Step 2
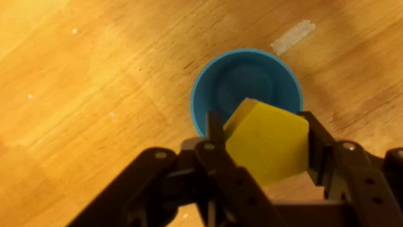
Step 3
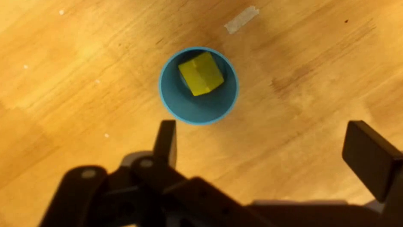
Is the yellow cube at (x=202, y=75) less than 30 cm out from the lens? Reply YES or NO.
NO

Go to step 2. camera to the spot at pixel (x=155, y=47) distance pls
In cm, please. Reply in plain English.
Along the camera's viewing axis, the spot at pixel (x=155, y=47) is 32 cm out.

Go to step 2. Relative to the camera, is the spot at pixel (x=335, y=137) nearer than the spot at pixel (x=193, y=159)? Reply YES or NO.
NO

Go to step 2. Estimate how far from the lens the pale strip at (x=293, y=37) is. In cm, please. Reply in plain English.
Relative to the camera, the pale strip at (x=293, y=37) sits at a depth of 30 cm.

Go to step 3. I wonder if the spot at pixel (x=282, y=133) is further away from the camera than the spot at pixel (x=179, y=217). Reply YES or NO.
YES

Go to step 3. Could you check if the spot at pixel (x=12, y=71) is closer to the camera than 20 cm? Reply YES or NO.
NO

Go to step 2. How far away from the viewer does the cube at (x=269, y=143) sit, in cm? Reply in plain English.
The cube at (x=269, y=143) has a depth from the camera of 15 cm.

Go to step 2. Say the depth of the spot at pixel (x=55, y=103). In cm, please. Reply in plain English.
The estimated depth of the spot at pixel (x=55, y=103) from the camera is 35 cm.

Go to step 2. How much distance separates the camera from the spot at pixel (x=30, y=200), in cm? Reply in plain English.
The z-distance from the camera to the spot at pixel (x=30, y=200) is 38 cm.

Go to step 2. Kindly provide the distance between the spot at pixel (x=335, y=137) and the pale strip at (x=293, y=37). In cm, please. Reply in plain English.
The vector from the spot at pixel (x=335, y=137) to the pale strip at (x=293, y=37) has a length of 11 cm.

